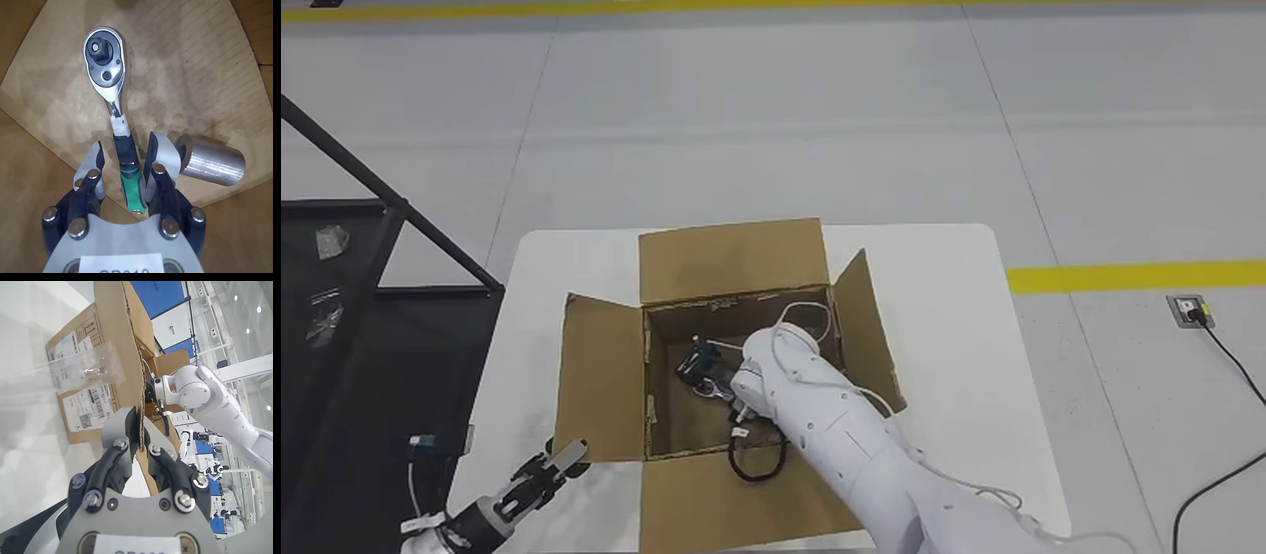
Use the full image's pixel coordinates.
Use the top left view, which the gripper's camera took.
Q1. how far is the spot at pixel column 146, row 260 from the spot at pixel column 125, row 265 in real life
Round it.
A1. ~1 cm

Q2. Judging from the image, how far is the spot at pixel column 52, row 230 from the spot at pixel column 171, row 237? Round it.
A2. ~6 cm

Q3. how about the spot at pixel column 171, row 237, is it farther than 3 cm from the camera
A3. Yes

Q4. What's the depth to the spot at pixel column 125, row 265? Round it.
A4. ~5 cm

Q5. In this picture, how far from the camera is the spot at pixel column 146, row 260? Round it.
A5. ~5 cm

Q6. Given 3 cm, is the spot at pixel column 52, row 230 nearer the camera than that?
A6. No

